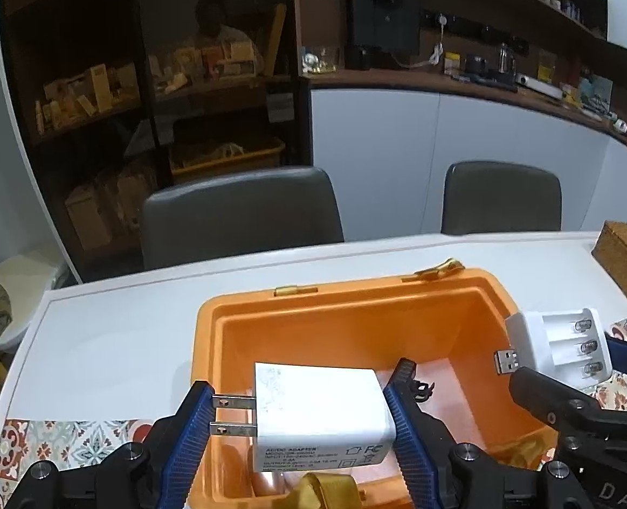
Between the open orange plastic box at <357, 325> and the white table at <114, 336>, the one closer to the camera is the open orange plastic box.
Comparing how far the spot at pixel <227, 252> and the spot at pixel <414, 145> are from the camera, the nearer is the spot at pixel <227, 252>.
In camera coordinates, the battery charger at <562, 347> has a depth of 13.6cm.
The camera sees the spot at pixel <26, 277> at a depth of 97.2cm.
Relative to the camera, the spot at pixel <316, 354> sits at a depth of 33.4cm.
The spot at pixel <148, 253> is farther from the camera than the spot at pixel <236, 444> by 32.4cm.
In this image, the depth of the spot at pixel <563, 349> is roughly 13.5cm.
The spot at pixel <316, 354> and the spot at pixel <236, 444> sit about 12.6cm from each other.
